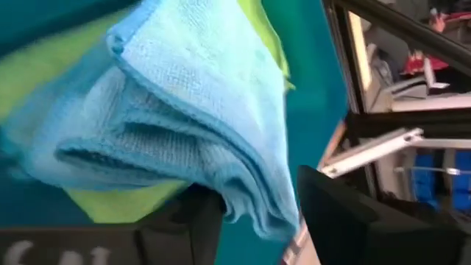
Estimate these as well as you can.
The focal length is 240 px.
**Question:** You're looking through the wrist camera. How would you move to aim straight at the towel at [148, 124] (m)?
**Answer:** left by 0.044 m and up by 0.028 m

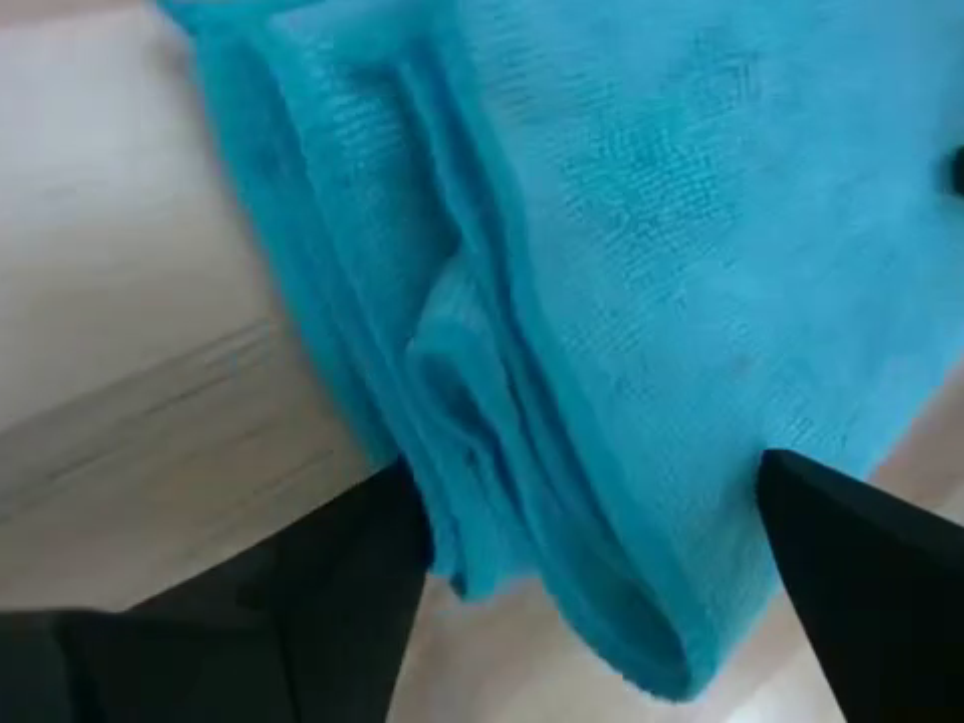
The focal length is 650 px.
**Question:** You're looking through the wrist camera. How would you move to aim straight at the towel at [635, 260] (m)?
**Answer:** right by 0.005 m and up by 0.037 m

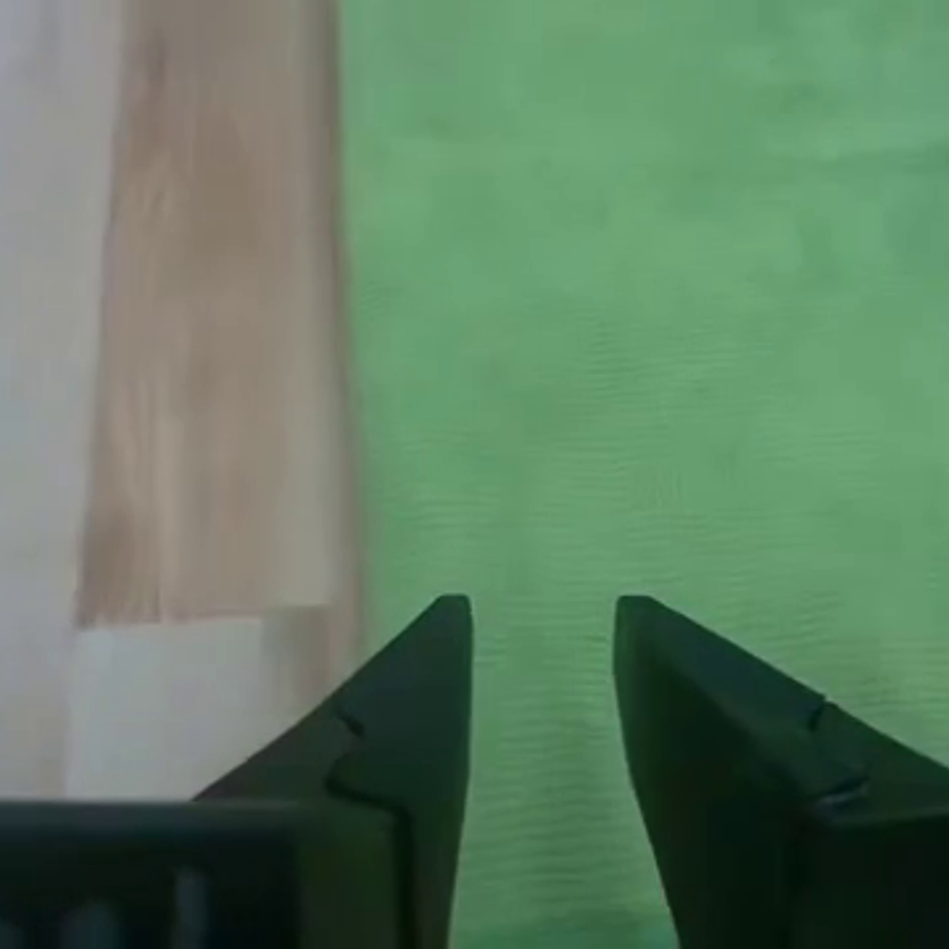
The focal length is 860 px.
**Question:** You're looking through the wrist camera. How would you move to aim straight at the cloth at [823, 291] (m)?
**Answer:** right by 0.063 m and up by 0.030 m

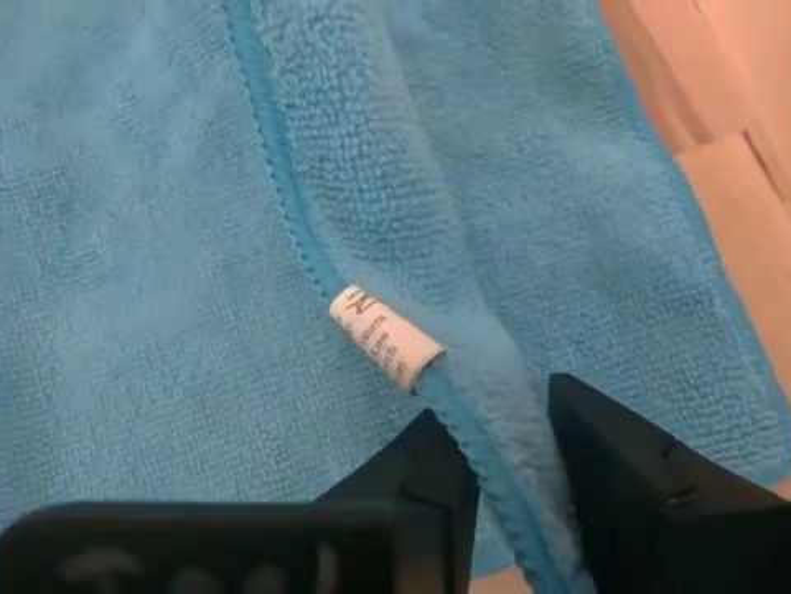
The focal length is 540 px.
**Question:** You're looking through the wrist camera. How would you move to aim straight at the towel at [218, 157] (m)?
**Answer:** left by 0.074 m and up by 0.042 m

